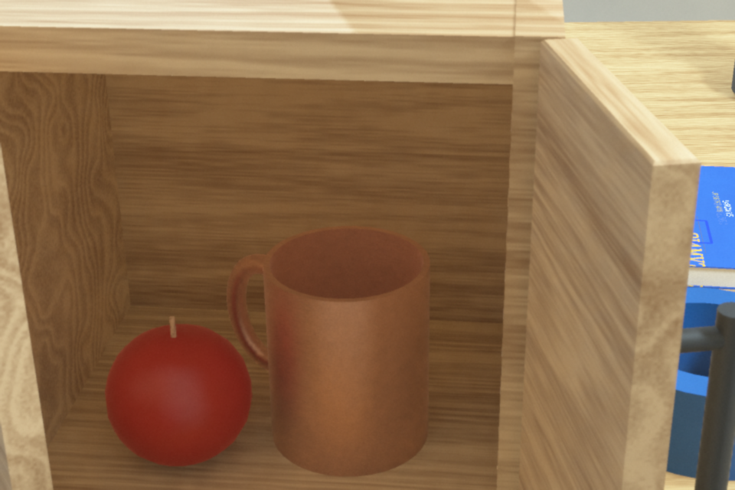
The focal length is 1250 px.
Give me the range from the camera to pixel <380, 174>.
27.0 inches.
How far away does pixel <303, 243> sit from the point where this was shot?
24.1 inches.
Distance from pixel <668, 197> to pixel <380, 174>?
13.6 inches.
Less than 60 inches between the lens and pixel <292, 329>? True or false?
True.
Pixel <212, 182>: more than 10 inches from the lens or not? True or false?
True.
